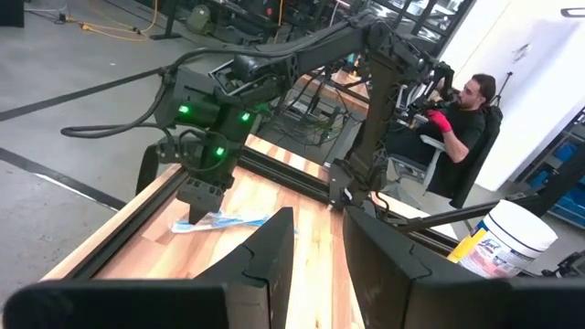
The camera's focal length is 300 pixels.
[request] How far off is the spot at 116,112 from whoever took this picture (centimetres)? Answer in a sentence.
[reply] The depth of the spot at 116,112 is 223.4 cm.
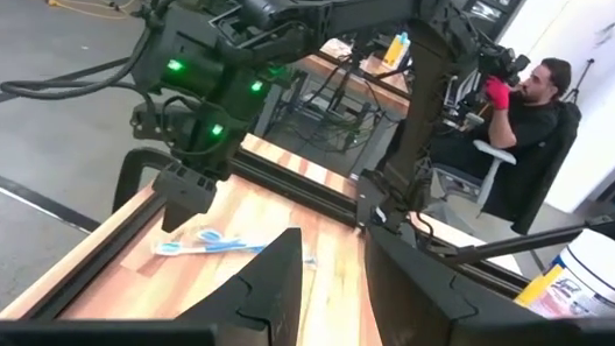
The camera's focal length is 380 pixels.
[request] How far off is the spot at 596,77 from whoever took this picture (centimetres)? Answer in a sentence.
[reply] The depth of the spot at 596,77 is 414.8 cm.
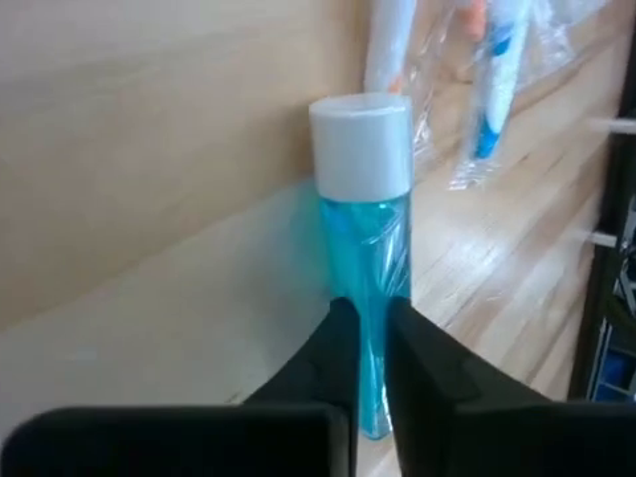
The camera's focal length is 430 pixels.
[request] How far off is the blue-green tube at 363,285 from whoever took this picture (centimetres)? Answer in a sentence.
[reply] The depth of the blue-green tube at 363,285 is 10.7 cm.
